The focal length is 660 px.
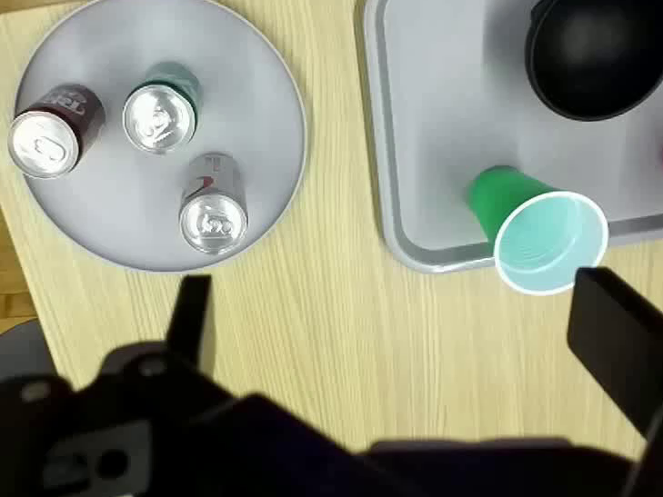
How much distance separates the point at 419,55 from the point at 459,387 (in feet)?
1.22

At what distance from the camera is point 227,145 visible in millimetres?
608

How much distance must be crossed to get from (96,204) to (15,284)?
0.94m

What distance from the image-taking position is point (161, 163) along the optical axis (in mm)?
606

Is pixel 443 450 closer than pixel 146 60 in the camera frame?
Yes

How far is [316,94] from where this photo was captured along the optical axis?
60.3cm

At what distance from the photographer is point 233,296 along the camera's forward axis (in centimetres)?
67.9

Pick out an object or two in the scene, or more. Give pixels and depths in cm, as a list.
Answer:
- round grey plate (115, 221): 62.3 cm
- green Sprite can (161, 114): 48.4 cm
- silver can (212, 213): 52.3 cm
- dark red Dr Pepper can (55, 132): 48.0 cm

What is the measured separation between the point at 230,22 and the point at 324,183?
175 mm

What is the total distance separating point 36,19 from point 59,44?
2.8cm

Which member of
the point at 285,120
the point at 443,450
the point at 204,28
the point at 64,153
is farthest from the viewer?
the point at 285,120

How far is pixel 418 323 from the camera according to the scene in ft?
2.36

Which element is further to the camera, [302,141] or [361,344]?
[361,344]

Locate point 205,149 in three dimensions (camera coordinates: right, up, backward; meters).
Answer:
(-0.117, 0.092, -0.607)

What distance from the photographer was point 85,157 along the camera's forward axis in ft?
1.95

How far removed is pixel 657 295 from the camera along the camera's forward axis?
2.431ft

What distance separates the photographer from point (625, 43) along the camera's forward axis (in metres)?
0.60

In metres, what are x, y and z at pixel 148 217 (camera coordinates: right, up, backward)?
(-0.176, 0.030, -0.626)
